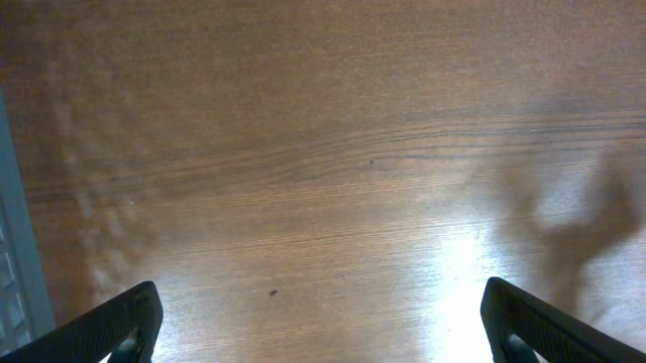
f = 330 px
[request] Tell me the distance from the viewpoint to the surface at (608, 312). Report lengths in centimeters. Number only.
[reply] 37.2
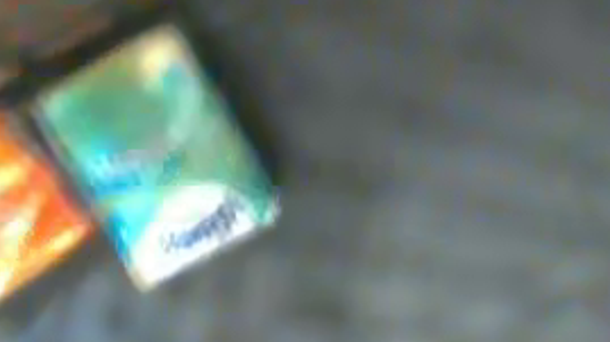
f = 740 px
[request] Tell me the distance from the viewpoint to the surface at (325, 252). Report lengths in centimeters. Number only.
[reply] 27.8
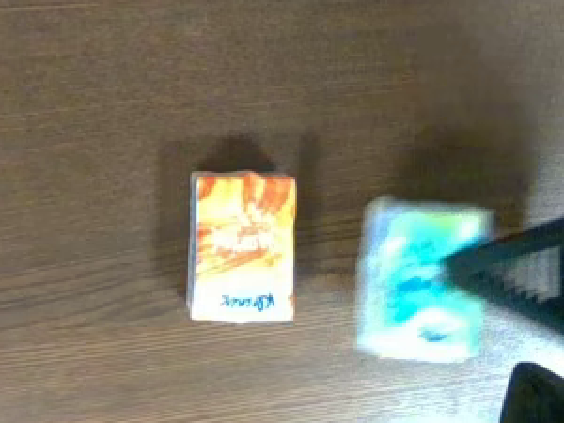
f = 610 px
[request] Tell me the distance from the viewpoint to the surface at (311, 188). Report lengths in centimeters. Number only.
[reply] 34.6
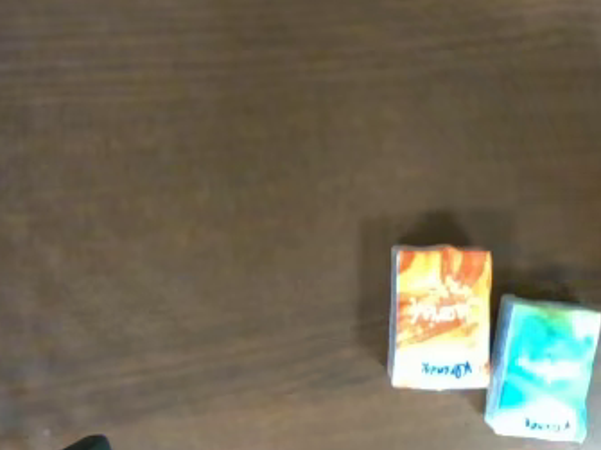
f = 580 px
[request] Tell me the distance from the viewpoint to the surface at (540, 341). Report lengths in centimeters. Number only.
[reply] 29.1
